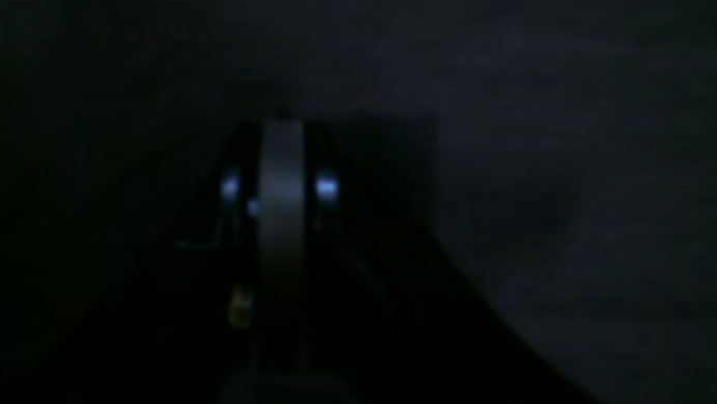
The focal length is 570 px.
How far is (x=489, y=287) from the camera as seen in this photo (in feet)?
0.446

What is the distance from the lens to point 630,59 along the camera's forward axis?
12.0 cm

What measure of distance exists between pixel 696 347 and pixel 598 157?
54mm

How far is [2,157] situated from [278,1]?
0.072 meters

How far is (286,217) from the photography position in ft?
0.289

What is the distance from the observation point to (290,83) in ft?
0.390

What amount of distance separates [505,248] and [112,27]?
9.7 cm

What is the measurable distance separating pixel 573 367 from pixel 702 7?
0.082 metres

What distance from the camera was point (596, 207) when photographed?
0.428 ft

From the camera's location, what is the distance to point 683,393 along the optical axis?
0.147 m

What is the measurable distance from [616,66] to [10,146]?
5.13 inches

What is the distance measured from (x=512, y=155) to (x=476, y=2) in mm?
32

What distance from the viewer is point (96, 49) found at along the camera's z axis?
0.377 ft

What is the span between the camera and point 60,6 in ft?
0.367

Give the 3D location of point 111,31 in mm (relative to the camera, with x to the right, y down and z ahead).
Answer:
(-51, -35, 114)

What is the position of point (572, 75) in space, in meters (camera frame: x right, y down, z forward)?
(0.042, -0.025, 0.121)

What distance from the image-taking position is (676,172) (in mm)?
128

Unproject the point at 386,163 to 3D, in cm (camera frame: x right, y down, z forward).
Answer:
(0.6, -0.8, 12.5)
